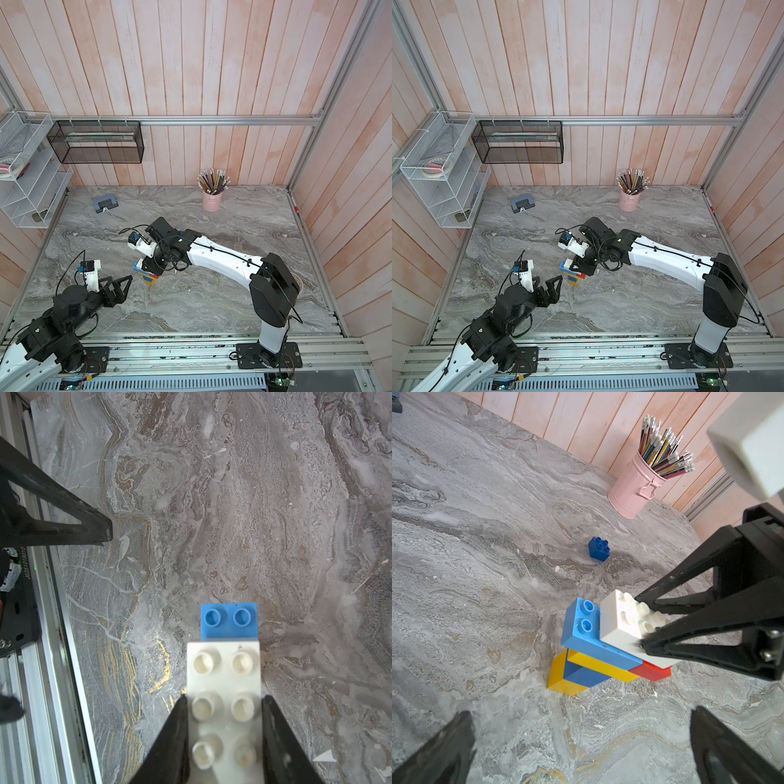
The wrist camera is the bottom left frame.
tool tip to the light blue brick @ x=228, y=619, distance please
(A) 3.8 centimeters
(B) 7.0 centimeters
A
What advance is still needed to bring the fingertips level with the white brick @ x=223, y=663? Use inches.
0.3 inches
